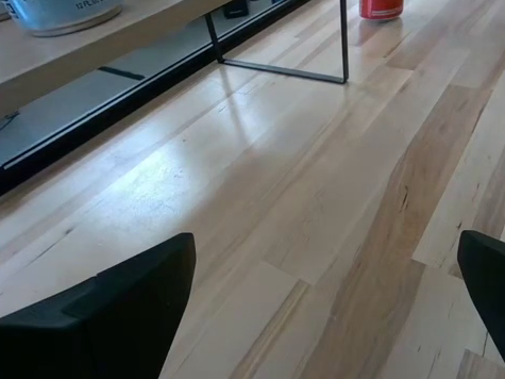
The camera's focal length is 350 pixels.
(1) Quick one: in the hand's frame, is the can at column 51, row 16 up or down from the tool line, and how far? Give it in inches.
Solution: The gripper should go 3in up.
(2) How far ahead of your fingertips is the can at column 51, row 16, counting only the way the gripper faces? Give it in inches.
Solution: 4in.
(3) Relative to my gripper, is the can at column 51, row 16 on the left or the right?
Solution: Left for the can at column 51, row 16.
